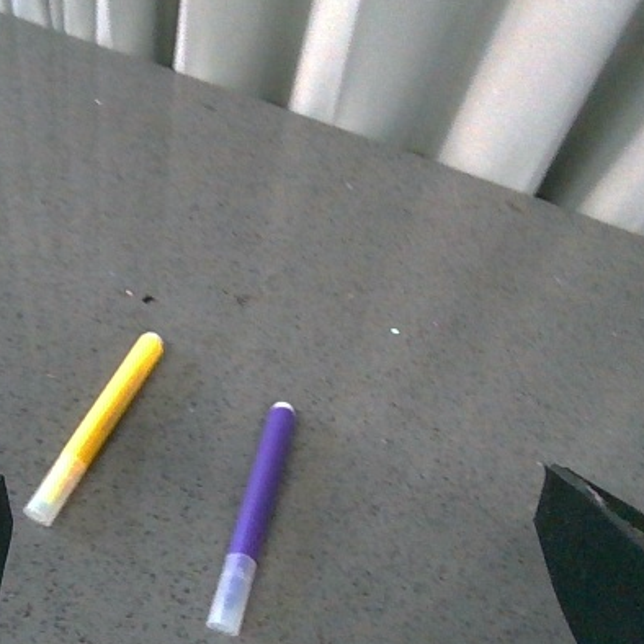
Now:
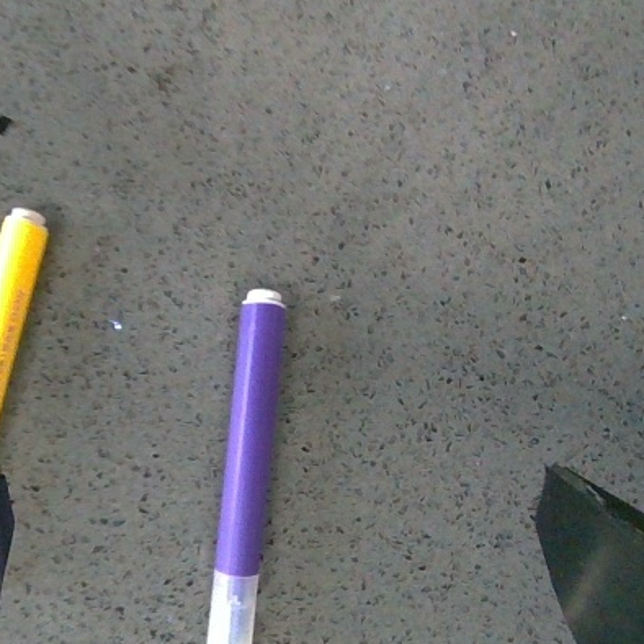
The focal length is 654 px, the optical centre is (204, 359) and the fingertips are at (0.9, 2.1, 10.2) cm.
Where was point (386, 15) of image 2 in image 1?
[366, 300]
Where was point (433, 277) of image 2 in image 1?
[383, 426]
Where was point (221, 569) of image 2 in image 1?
[233, 551]
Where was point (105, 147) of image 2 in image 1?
[203, 322]
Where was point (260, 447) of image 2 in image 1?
[269, 484]
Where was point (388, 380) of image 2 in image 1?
[351, 474]
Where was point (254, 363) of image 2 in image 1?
[272, 437]
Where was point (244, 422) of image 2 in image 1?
[262, 464]
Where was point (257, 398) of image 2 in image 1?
[271, 457]
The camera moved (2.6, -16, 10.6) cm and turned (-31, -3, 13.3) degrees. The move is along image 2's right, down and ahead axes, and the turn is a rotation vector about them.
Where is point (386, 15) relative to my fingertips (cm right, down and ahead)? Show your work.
In image 1: (366, 300)
Lens distortion: small
Without the rotation = (366, 300) rotated by (31, 3, -13.3) degrees = (378, -177)
Parallax in y = -177 − 15 = -192 px
Pixels from centre = -177 − 359 = -536 px
Depth = (focal length × move down − pixels from centre × move ahead) / parallax = (654 × (-16) − (-536) × 10.6) / (-192) = (-10464 − (-5681.6)) / (-192) = -4782.4 / (-192) = 24.9 cm
Right of the camera = (x − centre x) × depth / focal length = (386 − 204) × 24.9 / 654 = 6.9 cm
Down from the camera = (y − centre y) × depth / focal length = (15 − 359) × 24.9 / 654 = -13.1 cm
From the fingertips = (right, down, depth) − fingertips = (6.9, -13.1, 24.9) − (0.9, 2.1, 10.2) = (6.0, -15.2, 14.7) cm
Is that point where the fingertips would close? no
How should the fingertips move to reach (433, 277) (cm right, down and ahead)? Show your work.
In image 1: (383, 426)
Lens distortion: small
Without the rotation = (383, 426) rotated by (31, 3, -13.3) degrees = (411, -4)
Parallax in y = -4 − 277 = -281 px
Pixels from centre = -4 − 359 = -363 px
Depth = (focal length × move down − pixels from centre × move ahead) / parallax = (654 × (-16) − (-363) × 10.6) / (-281) = (-10464 − (-3847.8)) / (-281) = -6616.2 / (-281) = 23.5 cm
Right of the camera = (x − centre x) × depth / focal length = (433 − 204) × 23.5 / 654 = 8.2 cm
Down from the camera = (y − centre y) × depth / focal length = (277 − 359) × 23.5 / 654 = -2.9 cm
From the fingertips = (right, down, depth) − fingertips = (8.2, -2.9, 23.5) − (0.9, 2.1, 10.2) = (7.3, -5.0, 13.3) cm
Is that point where the fingertips would close? no
